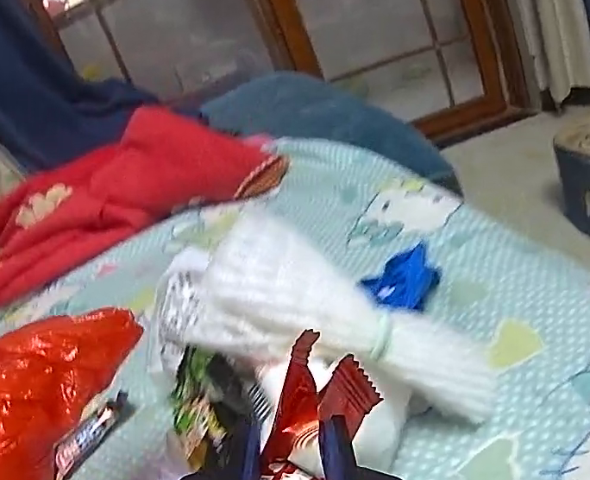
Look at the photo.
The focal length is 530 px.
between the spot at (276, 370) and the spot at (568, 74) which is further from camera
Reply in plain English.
The more distant is the spot at (568, 74).
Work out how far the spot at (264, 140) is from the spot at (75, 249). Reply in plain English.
Best guess: 340 mm.
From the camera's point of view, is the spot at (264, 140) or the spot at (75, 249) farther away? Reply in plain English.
It would be the spot at (264, 140).
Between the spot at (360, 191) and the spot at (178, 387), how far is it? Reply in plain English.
About 288 mm, straight-line.
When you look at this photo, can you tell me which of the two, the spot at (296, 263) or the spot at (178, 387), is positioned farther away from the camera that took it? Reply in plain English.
The spot at (178, 387), it's more distant.
